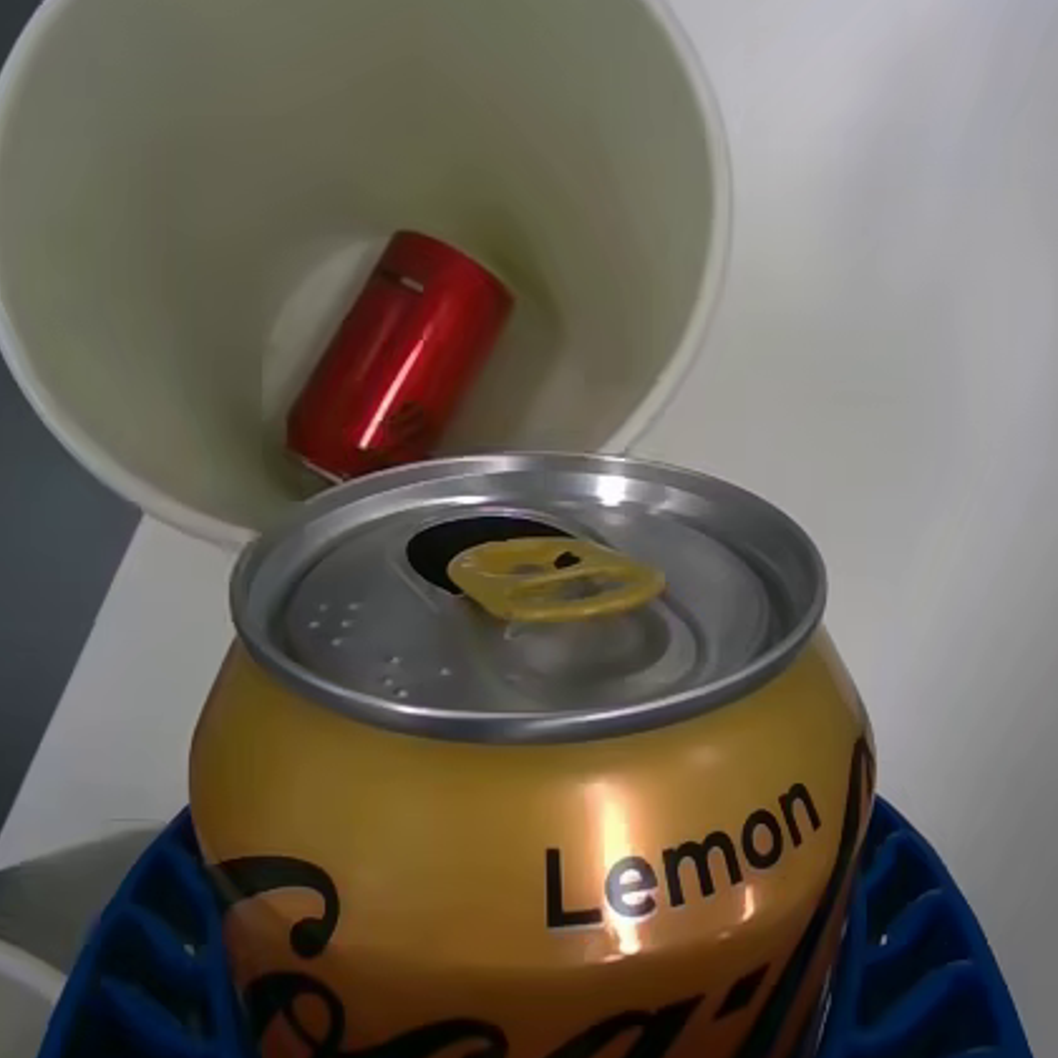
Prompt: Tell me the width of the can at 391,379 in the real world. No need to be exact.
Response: It measures about 62 millimetres.

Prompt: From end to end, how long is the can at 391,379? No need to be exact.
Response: Around 113 millimetres, longest side.

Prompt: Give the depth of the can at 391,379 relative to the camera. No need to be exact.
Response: 425 millimetres, roughly.

